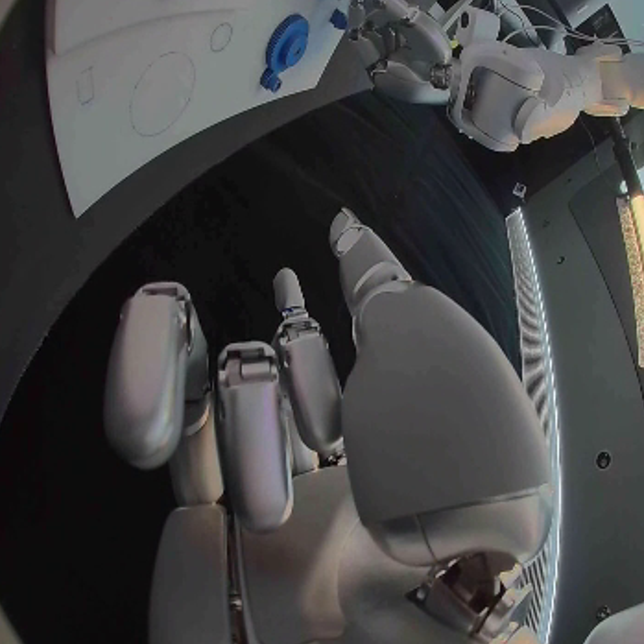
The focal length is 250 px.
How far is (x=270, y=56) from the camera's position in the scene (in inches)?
8.46

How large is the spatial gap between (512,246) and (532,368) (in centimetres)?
125.8

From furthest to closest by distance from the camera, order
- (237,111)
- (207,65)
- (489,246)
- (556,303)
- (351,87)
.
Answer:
(489,246), (556,303), (351,87), (237,111), (207,65)

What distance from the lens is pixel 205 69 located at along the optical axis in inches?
6.65

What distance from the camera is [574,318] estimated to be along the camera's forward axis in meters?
1.089

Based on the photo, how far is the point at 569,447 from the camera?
2.743ft

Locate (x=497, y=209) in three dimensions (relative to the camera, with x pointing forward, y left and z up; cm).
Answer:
(220.8, -191.9, 102.3)

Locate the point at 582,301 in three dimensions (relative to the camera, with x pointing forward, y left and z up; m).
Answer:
(1.073, -1.728, 0.109)

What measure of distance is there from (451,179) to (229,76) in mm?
1973

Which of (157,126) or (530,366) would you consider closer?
(157,126)

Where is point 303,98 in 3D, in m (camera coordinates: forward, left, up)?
(0.393, 0.045, 0.329)

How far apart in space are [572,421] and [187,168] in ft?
5.767

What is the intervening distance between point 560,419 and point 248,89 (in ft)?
5.691

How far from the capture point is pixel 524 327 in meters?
1.459

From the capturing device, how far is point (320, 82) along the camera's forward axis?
389 millimetres

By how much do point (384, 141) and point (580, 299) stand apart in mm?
1582

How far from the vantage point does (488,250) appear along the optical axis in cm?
166.9

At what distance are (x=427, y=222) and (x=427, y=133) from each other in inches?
37.49

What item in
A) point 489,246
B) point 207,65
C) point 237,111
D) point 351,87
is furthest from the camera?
point 489,246

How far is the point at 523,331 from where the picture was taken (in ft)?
4.804

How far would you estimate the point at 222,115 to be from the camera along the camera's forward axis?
0.241 metres

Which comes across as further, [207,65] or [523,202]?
[523,202]
